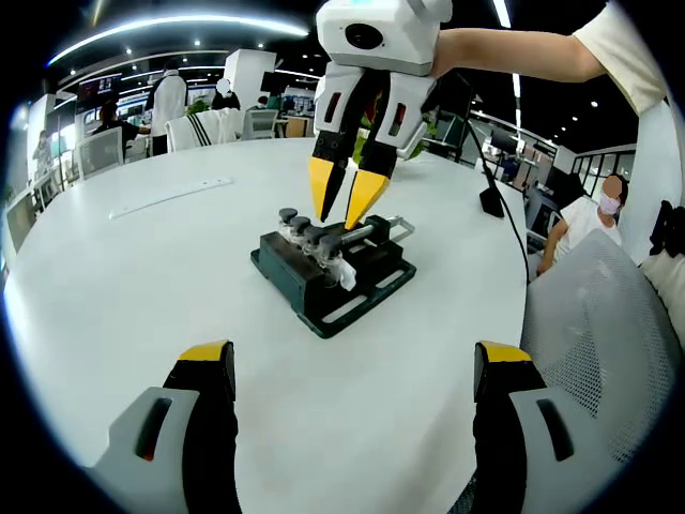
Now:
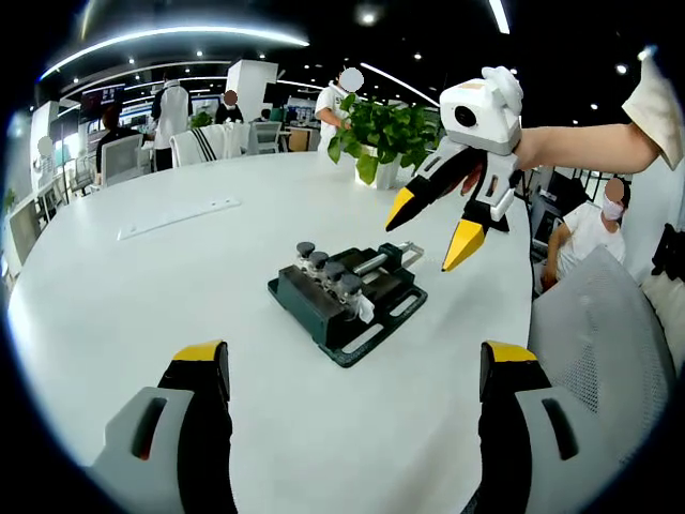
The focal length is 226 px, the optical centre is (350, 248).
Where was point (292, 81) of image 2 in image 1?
[290, 71]
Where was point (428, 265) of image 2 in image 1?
[418, 241]
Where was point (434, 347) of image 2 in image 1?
[421, 322]
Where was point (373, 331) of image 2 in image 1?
[356, 302]
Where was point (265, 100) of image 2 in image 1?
[263, 88]
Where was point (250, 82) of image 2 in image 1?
[248, 72]
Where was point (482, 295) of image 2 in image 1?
[474, 273]
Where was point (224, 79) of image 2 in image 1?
[221, 69]
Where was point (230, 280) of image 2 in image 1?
[214, 251]
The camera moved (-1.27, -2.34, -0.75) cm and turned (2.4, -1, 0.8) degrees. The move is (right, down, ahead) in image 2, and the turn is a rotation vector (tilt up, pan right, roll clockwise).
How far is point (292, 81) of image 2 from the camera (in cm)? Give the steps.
Same point in image 1: (290, 71)
Lens distortion: too large to triangulate
Depth ≈ 416.0 cm
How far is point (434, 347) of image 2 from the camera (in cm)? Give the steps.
Same point in image 1: (421, 322)
Lens distortion: too large to triangulate
Depth ≈ 20.7 cm
